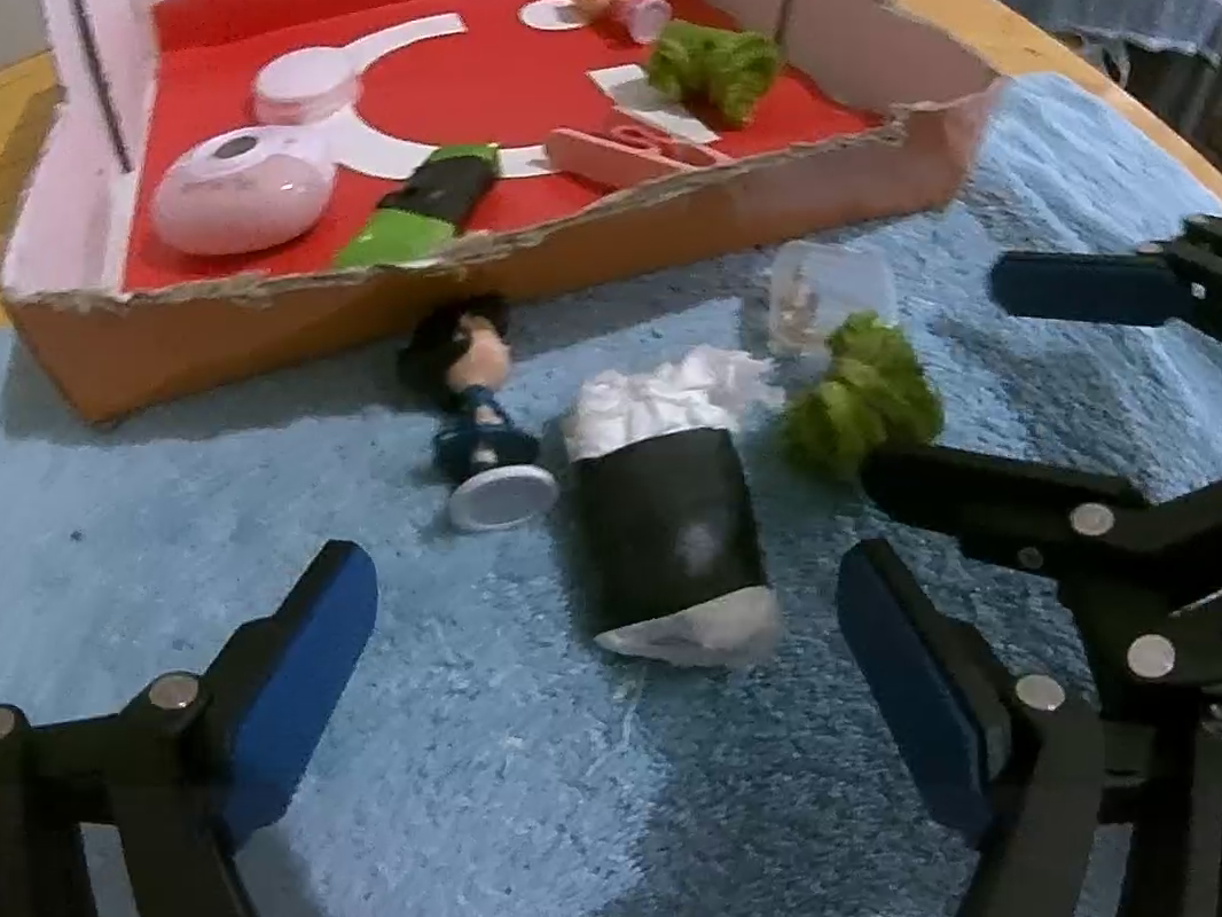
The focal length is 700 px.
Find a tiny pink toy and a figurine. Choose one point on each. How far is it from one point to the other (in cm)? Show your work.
Tiny pink toy: at (250, 189), depth ≈ 15.5 cm
Figurine: at (454, 360), depth ≈ 14.5 cm
Difference in the image plane ≈ 7.1 cm
Depth difference = 15.5 − 14.5 = 1.0 cm
Total distance = √(difference in the image plane² + depth difference²) = √(7.1² + 1.0²) = 7.2 cm
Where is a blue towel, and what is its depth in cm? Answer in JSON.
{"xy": [537, 841], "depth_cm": 10.0}
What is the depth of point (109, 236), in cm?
17.0
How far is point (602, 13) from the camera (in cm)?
27.9
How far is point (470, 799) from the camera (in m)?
0.103
